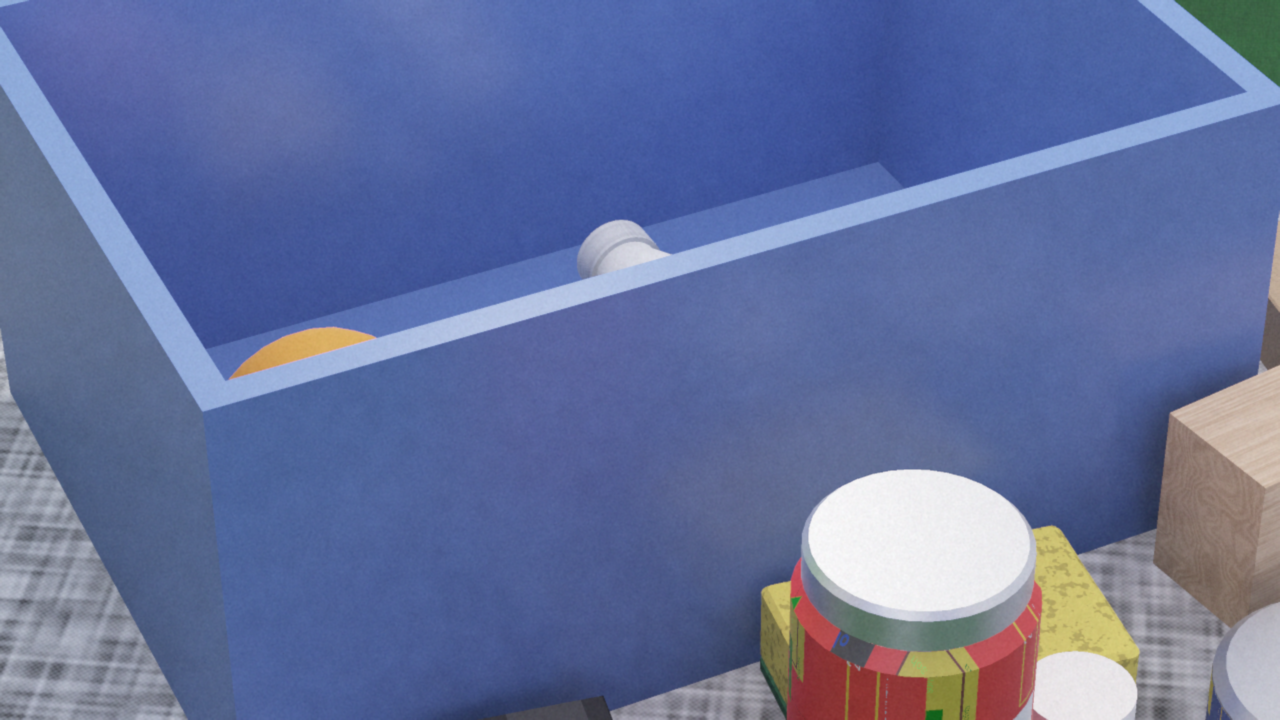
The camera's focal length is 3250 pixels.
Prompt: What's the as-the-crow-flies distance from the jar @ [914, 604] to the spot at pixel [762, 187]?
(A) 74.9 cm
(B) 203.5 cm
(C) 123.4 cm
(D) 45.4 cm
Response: (D) 45.4 cm

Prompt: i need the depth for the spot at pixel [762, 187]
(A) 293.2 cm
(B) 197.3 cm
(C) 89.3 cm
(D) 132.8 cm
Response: (D) 132.8 cm

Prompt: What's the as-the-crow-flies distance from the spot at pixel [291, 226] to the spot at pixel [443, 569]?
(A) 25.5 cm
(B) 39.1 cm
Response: (A) 25.5 cm

